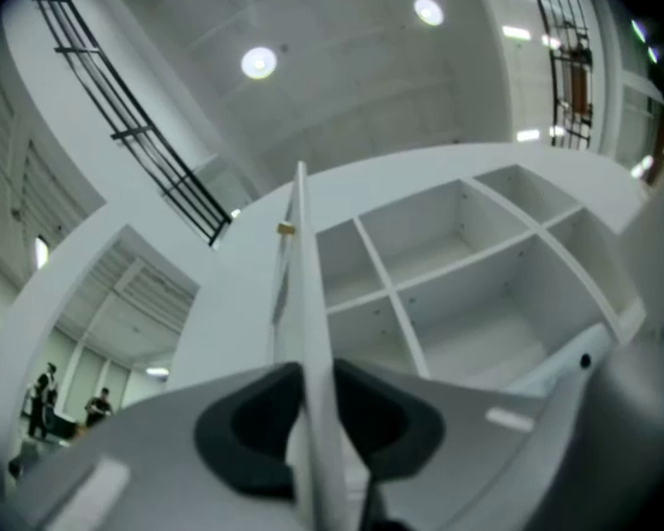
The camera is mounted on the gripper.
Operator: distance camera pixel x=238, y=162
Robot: Close to 276 centimeters.
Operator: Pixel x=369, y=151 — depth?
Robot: It's 364 centimeters away.
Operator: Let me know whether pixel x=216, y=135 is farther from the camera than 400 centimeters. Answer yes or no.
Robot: no
